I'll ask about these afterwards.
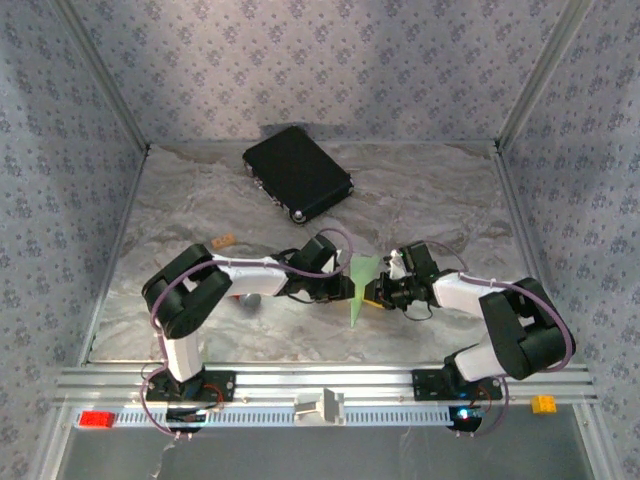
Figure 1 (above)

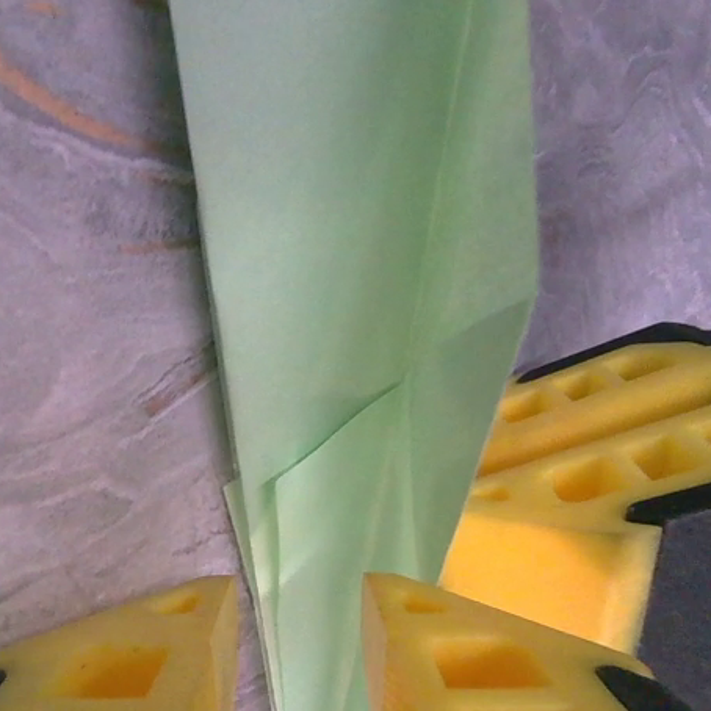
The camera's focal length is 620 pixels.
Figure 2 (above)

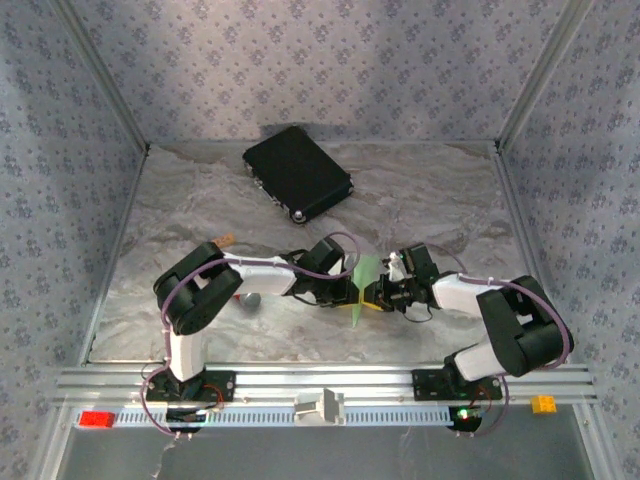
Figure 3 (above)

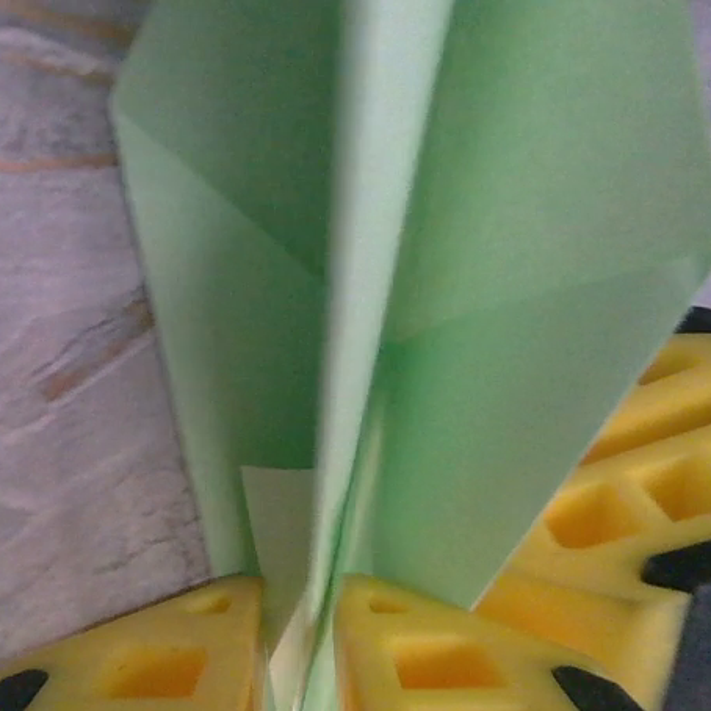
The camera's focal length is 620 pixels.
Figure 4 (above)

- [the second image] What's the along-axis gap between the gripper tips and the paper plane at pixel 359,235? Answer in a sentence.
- Measured along the approach axis, the fingertips are short of the paper plane at pixel 359,235 by 4 cm.
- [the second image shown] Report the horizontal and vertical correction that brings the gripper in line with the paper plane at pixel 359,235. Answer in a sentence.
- To face the paper plane at pixel 359,235 head-on, the hand should translate 1 cm to the right and 5 cm up.
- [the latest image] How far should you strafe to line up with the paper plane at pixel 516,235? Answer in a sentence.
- Relative to the jaws, the side-to-side position of the paper plane at pixel 516,235 is 2 cm to the right.
